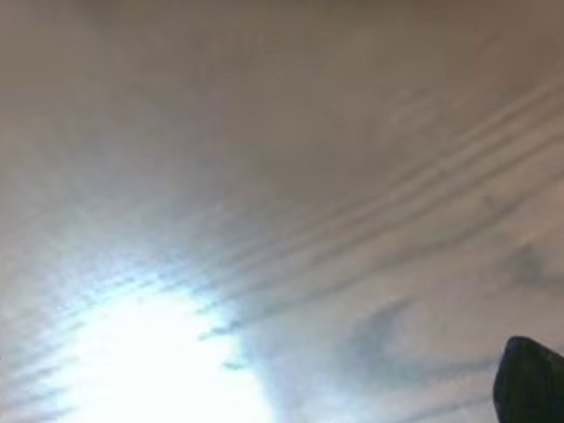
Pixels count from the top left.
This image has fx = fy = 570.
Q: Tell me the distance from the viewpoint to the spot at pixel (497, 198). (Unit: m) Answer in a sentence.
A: Seen from the camera, the spot at pixel (497, 198) lies at a depth of 0.24 m.
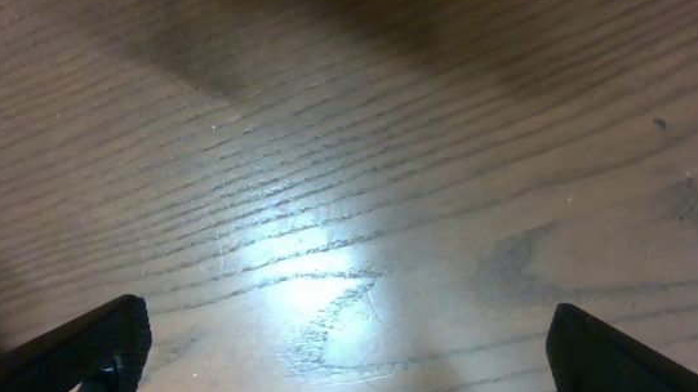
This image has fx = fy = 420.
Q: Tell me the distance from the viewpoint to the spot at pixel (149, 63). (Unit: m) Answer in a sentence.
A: Seen from the camera, the spot at pixel (149, 63) lies at a depth of 0.14 m.
